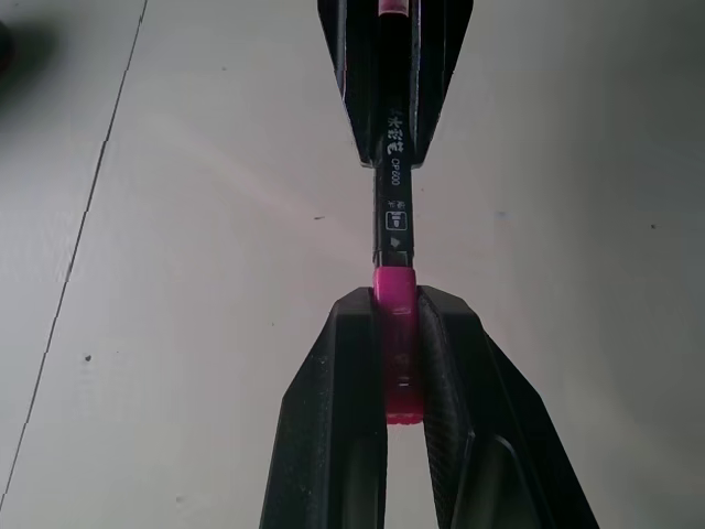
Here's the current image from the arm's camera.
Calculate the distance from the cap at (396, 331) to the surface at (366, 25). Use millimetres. ~70 millimetres.
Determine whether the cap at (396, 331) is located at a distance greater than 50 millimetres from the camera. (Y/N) Y.
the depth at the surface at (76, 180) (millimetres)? ~210 millimetres.
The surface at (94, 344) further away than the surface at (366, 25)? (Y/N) Y.
